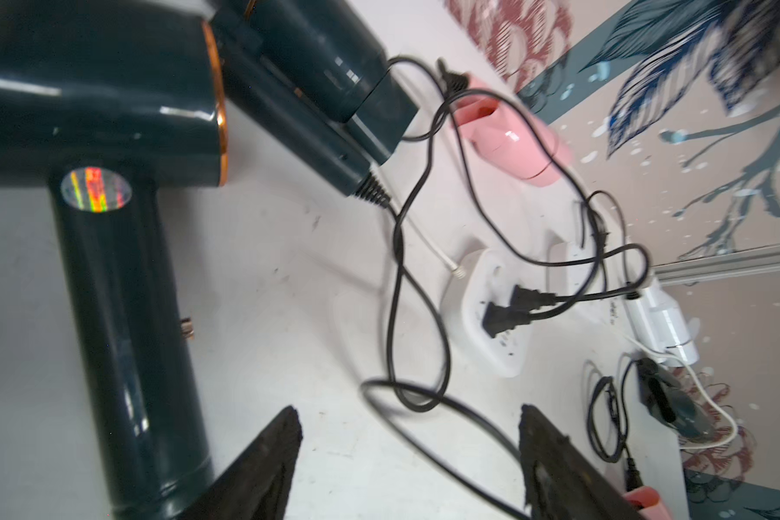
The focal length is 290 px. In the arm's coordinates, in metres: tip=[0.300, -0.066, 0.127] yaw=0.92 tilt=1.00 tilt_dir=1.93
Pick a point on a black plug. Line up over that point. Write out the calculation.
Black plug: pixel (502, 318)
Where the gripper would land: (290, 392)
Error right in the image ≈ 0.158 m
Error up in the image ≈ 0.049 m
Image right, in the arm's axes = (cos(yaw), sin(yaw)) = (cos(0.92), sin(0.92)) = (0.606, 0.796)
Image up, in the arm's axes = (-sin(yaw), cos(yaw)) = (-0.796, 0.606)
Move = error right × image right + error up × image up = 0.158 × (0.606, 0.796) + 0.049 × (-0.796, 0.606) = (0.057, 0.155) m
Target = tip + move = (0.300, -0.066) + (0.057, 0.155) = (0.357, 0.089) m
Length of the move = √(0.057² + 0.155²) = 0.165 m
Lined up already (within 0.02 m)? 0.165 ≥ 0.02, so no
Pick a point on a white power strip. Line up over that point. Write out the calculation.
White power strip: pixel (488, 282)
Where the gripper would land: (290, 392)
Error right in the image ≈ 0.163 m
Error up in the image ≈ 0.081 m
Image right, in the arm's axes = (cos(yaw), sin(yaw)) = (cos(0.92), sin(0.92)) = (0.606, 0.796)
Image up, in the arm's axes = (-sin(yaw), cos(yaw)) = (-0.796, 0.606)
Move = error right × image right + error up × image up = 0.163 × (0.606, 0.796) + 0.081 × (-0.796, 0.606) = (0.034, 0.179) m
Target = tip + move = (0.300, -0.066) + (0.034, 0.179) = (0.334, 0.113) m
Length of the move = √(0.034² + 0.179²) = 0.182 m
Lined up already (within 0.02 m)? 0.182 ≥ 0.02, so no
